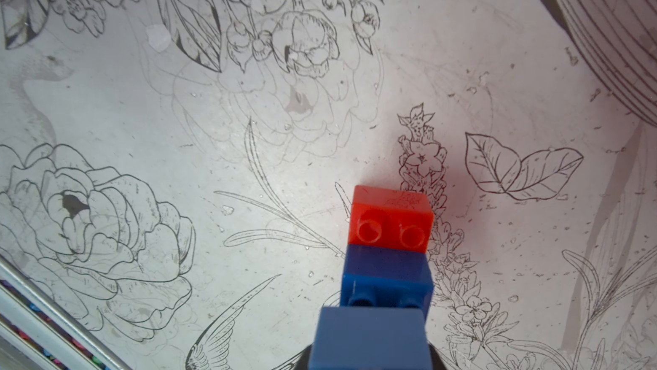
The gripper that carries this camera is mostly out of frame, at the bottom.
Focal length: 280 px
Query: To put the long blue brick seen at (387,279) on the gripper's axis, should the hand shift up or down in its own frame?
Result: Up.
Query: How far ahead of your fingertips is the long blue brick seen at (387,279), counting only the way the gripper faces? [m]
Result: ~0.013 m.
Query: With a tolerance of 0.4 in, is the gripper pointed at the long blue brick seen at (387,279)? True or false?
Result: False.
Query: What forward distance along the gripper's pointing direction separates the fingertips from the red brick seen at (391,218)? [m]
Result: ~0.031 m.
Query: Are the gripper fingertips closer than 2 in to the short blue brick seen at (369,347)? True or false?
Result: True.
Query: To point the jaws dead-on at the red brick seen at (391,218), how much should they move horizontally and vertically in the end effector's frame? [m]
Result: Right: 0.008 m / up: 0.034 m.
